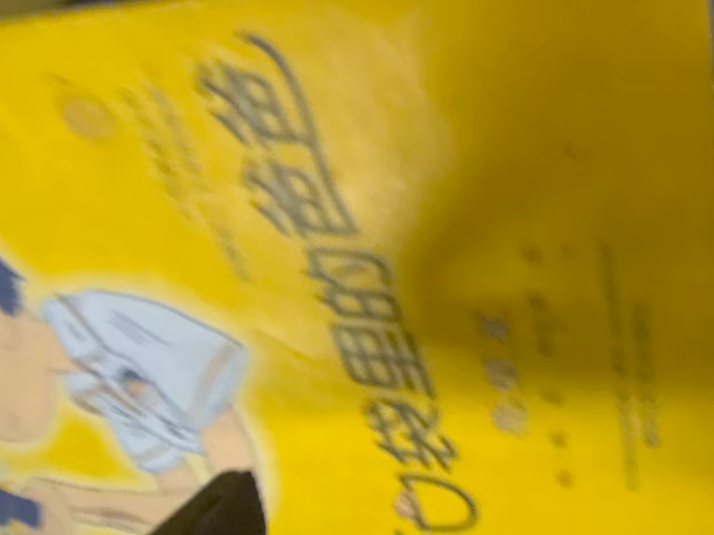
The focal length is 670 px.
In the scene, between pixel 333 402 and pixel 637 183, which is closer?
pixel 637 183

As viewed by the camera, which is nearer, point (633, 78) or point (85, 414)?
point (633, 78)

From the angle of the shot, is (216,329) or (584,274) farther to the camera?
(216,329)

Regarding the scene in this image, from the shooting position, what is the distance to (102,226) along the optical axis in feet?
0.463

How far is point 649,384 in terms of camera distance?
11.0 cm

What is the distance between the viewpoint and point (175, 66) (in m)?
0.120

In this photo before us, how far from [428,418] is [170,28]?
3.02 inches

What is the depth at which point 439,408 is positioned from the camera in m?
0.129

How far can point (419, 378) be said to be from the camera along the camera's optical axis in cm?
12.8

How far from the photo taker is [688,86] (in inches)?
3.45

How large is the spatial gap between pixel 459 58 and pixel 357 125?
0.068ft

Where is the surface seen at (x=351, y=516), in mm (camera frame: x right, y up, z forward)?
(1, -44, 148)

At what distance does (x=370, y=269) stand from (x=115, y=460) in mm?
73

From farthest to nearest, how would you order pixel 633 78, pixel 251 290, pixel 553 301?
pixel 251 290, pixel 553 301, pixel 633 78

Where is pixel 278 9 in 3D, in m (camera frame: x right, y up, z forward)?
(-0.012, 0.038, 0.108)

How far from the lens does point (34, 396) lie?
0.547 ft

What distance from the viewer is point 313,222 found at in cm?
12.3

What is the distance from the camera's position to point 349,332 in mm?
130

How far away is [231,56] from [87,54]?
0.026m

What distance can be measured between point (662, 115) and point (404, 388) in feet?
0.218

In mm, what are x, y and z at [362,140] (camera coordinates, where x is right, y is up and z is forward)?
(1, 20, 113)

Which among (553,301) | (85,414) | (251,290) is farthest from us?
(85,414)
